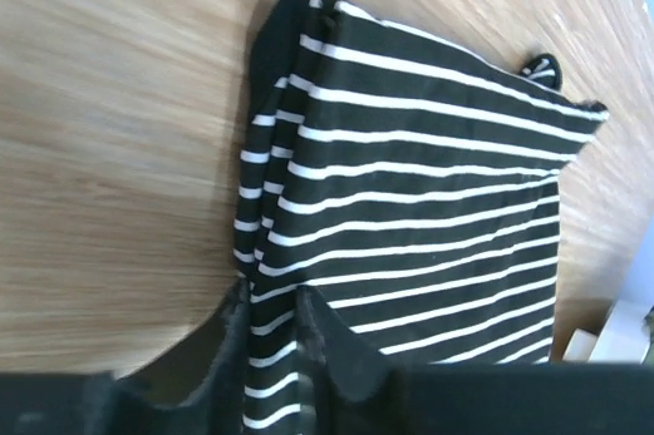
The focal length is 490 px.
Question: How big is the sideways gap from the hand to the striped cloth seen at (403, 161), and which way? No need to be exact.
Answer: right by 4 cm

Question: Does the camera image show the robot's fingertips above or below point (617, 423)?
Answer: above

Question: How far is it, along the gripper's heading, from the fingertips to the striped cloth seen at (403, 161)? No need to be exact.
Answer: 4 cm

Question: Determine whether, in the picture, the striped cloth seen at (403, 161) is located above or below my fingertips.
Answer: above

